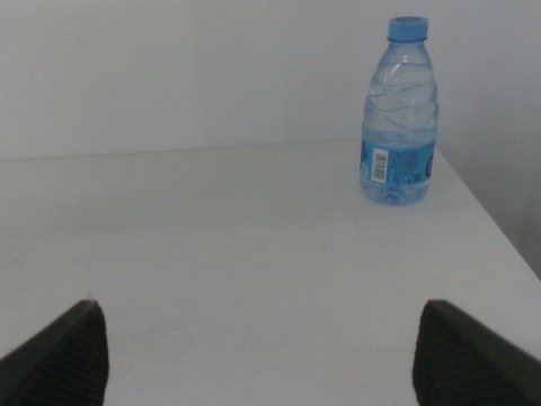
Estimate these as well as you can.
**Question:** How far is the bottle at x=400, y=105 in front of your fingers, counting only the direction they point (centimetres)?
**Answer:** 33.7 cm.

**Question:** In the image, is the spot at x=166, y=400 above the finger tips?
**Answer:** No.

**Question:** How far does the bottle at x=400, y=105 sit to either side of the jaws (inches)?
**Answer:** Right 5.3 in.

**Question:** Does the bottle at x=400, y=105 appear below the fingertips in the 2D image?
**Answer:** No.

